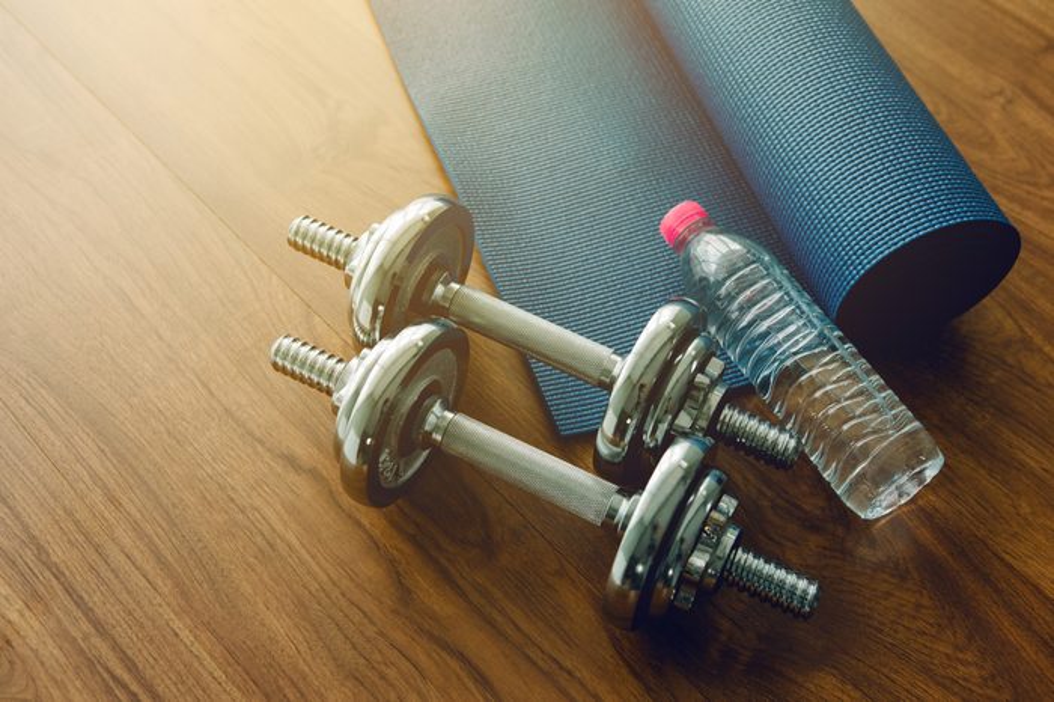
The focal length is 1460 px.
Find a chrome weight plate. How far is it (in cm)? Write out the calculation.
Position in the image: (651, 534)
Endpoints: (616, 624), (688, 440)
Apparent size = √((688 − 616)² + (624 − 440)²) = 198 px
True size ≈ 10.6 cm
Distance from the camera = focal length × true size ÷ apparent size = 1460 × 10.6 ÷ 198 = 78.2 cm
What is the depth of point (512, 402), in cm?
94.7
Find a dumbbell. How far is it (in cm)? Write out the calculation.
Position in the image: (646, 520)
Endpoints: (271, 348), (813, 606)
Apparent size = √((813 − 271)² + (606 − 348)²) = 600 px
True size ≈ 33.9 cm
Distance from the camera = focal length × true size ÷ apparent size = 1460 × 33.9 ÷ 600 = 82.5 cm
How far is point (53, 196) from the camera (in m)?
1.035
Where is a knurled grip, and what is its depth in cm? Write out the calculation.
Position in the image: (527, 467)
Endpoints: (444, 428), (607, 506)
Apparent size = √((607 − 444)² + (506 − 428)²) = 181 px
True size ≈ 10.5 cm
Distance from the camera = focal length × true size ÷ apparent size = 1460 × 10.5 ÷ 181 = 84.7 cm
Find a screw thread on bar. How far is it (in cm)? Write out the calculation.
Position in the image: (771, 582)
Endpoints: (728, 561), (815, 603)
Apparent size = √((815 − 728)² + (603 − 561)²) = 97 px
True size ≈ 5.5 cm
Distance from the camera = focal length × true size ÷ apparent size = 1460 × 5.5 ÷ 97 = 82.8 cm
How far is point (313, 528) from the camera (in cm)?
90.0
